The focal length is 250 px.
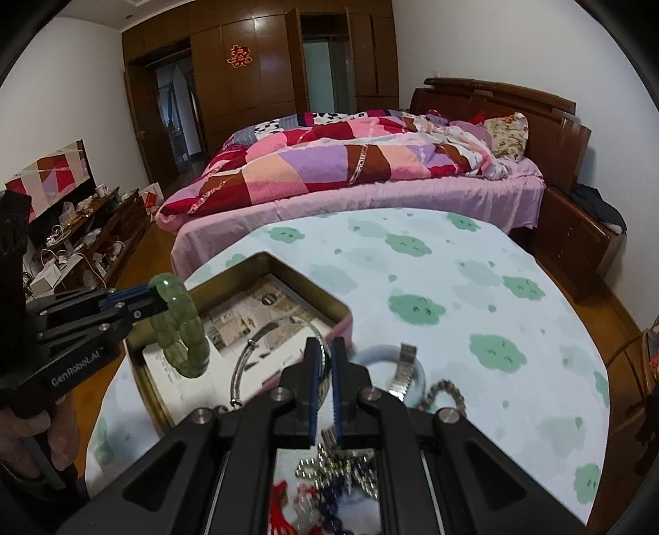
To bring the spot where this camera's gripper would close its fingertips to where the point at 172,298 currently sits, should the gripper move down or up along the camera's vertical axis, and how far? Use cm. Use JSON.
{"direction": "up", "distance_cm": 2.6}

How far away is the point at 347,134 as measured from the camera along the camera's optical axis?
1.074 metres

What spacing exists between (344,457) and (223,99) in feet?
11.360

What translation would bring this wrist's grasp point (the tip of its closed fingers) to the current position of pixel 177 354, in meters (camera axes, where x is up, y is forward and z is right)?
(-0.015, 0.022, -0.102)

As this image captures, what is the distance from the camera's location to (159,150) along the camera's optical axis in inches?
108.20

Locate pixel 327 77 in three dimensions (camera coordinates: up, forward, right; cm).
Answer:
(315.1, 298.0, 9.2)

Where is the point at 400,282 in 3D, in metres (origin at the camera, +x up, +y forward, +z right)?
(-0.002, 0.303, 0.098)

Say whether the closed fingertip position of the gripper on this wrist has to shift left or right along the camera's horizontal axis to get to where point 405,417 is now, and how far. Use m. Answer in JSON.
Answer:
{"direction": "right", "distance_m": 0.025}

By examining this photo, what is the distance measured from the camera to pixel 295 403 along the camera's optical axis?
0.251 ft

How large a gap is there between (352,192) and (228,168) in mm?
602

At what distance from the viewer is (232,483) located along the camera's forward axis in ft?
0.137

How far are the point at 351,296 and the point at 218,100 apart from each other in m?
3.308

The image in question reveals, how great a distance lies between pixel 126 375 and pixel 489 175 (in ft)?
4.780

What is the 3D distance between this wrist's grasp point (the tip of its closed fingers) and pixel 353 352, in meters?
0.120

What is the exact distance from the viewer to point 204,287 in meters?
0.262

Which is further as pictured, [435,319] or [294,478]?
[435,319]

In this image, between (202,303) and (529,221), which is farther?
(529,221)

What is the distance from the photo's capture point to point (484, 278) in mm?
286

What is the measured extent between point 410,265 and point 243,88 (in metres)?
3.267

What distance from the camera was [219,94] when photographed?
228.7 cm

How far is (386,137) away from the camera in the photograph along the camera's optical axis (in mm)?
1059

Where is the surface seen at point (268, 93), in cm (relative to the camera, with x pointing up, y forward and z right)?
(233.5, 245.0, -66.3)

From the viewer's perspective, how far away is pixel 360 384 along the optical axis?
87mm

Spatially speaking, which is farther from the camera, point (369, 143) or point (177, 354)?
point (369, 143)

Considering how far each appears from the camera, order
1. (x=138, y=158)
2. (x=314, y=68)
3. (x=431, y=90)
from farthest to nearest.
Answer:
(x=314, y=68) → (x=138, y=158) → (x=431, y=90)

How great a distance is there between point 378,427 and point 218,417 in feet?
0.169

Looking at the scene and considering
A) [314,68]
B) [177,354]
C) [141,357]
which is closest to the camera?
[177,354]
